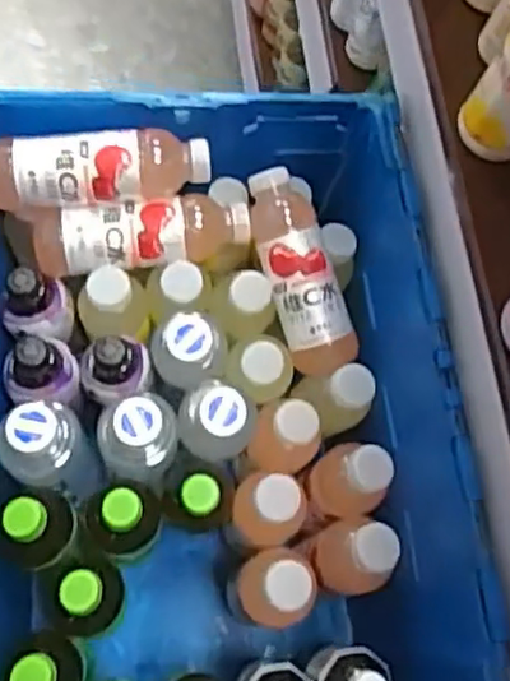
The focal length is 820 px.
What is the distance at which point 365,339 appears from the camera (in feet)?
2.701

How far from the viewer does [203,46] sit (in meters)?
1.819

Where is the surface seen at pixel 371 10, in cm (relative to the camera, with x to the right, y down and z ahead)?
(15.5, -43.8, 104.3)

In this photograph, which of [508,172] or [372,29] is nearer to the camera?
[508,172]

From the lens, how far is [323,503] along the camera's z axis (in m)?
0.787

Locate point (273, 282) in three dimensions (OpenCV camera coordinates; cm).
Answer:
(1.8, -5.7, 77.4)

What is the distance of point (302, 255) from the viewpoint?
76.0 cm

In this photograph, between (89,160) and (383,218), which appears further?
(383,218)

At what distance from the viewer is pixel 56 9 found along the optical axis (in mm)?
1681

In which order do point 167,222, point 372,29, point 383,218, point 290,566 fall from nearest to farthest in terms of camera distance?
1. point 290,566
2. point 167,222
3. point 383,218
4. point 372,29

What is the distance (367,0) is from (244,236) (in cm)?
47.9

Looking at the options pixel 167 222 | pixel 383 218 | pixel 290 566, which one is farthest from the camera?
pixel 383 218

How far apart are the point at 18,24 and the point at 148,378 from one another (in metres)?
1.209

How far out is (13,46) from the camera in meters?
1.665

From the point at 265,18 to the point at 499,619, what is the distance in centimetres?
115.2

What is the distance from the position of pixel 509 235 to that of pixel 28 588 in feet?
1.711

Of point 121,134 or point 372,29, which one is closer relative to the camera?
point 121,134

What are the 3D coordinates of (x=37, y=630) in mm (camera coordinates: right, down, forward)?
(-177, 236, 704)

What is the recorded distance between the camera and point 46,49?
5.425 feet

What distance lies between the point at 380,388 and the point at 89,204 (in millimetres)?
326

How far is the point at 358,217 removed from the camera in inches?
33.32

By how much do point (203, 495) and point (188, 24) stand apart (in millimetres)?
1412

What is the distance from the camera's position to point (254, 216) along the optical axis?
81.0cm
